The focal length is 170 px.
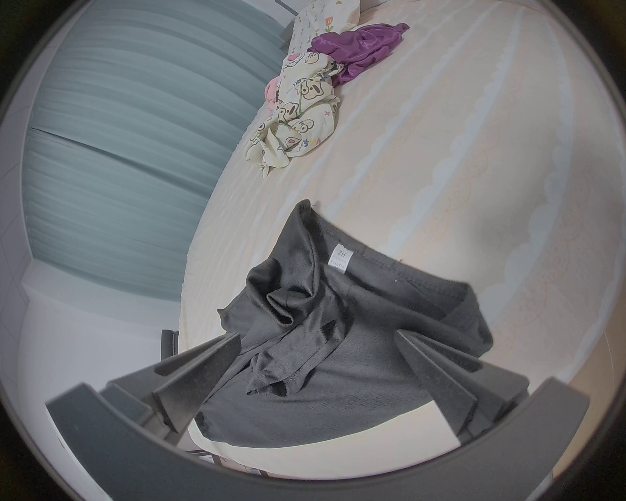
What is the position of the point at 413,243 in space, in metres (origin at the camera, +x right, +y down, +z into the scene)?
(0.071, -0.005, 0.109)

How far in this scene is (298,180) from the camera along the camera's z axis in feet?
0.781

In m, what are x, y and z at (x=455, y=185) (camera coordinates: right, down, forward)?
(0.101, -0.047, 0.093)

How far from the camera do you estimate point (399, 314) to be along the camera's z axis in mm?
96

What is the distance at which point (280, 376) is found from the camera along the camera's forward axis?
136 mm

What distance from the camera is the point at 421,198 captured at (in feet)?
0.363

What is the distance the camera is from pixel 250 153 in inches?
11.22

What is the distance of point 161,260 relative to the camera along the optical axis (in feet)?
5.037

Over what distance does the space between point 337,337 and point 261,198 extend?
0.289 m

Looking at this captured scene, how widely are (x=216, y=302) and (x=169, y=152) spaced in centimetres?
146.7

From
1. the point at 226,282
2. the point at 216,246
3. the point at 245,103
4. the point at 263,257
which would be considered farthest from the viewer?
the point at 245,103

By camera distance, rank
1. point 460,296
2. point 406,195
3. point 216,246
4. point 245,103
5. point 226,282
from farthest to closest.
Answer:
point 245,103
point 216,246
point 226,282
point 406,195
point 460,296

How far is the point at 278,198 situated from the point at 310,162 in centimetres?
7.8

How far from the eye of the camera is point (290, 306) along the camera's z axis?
0.140 m

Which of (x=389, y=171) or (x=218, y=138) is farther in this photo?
(x=218, y=138)

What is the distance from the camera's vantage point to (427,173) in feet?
0.360

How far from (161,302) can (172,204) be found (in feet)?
4.939

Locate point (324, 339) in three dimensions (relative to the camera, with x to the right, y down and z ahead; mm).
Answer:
(10, 69, 124)

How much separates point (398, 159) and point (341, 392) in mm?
197

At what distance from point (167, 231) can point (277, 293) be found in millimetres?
1922

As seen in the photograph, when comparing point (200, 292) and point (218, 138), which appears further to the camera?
point (218, 138)

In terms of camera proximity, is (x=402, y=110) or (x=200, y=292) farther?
(x=200, y=292)

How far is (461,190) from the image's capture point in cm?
8.9
